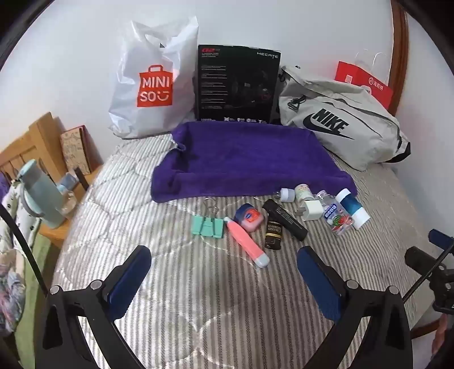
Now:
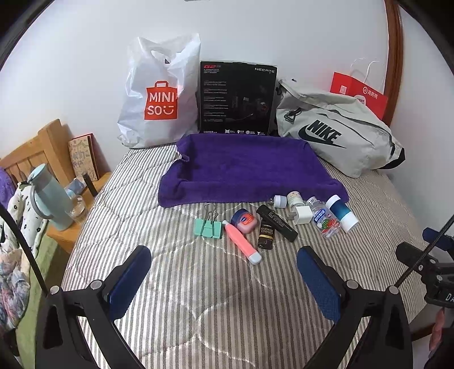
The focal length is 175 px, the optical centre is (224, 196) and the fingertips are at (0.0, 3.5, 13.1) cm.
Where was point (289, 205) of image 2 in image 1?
[297, 199]
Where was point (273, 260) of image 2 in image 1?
[282, 262]
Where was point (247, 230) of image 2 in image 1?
[253, 228]
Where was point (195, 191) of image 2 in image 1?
[192, 184]
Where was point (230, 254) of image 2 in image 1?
[233, 256]
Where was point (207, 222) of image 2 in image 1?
[207, 219]
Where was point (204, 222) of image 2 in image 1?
[203, 220]
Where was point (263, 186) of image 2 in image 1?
[267, 178]
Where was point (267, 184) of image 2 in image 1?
[271, 176]
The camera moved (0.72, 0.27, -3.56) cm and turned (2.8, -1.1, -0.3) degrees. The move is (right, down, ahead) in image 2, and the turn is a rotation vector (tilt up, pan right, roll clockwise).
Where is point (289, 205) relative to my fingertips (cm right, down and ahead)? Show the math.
In image 1: (297, 199)
Lens distortion: too large to triangulate
Depth ≈ 30.5 cm
Right of the camera ≈ 11.9 cm
Down from the camera ≈ 1.5 cm
Offset = (right, down, depth) - fingertips = (11.9, 1.5, 30.5) - (0.0, 3.5, 13.1) = (11.9, -2.0, 17.4) cm
Would closing now pinch that exact spot? no
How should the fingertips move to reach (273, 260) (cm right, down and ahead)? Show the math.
In image 1: (282, 262)
Lens distortion: small
Without the rotation = (282, 262) rotated by (-2.8, 1.1, 0.3) degrees = (287, 273)
Parallax in x = 287 - 273 = 14 px
Pixels from centre = 287 - 224 = 63 px
Depth = (focal length · move right - pixels from centre · move ahead) / parallax = (175 · 0.72 - 63 · (-3.56)) / 14 = (126 - (-224.28)) / 14 = 350.28 / 14 = 25.0 cm
Right of the camera ≈ 7.7 cm
Down from the camera ≈ 9.8 cm
Offset = (right, down, depth) - fingertips = (7.7, 9.8, 25.0) - (0.0, 3.5, 13.1) = (7.7, 6.3, 11.9) cm
Would closing now pinch that exact spot? no
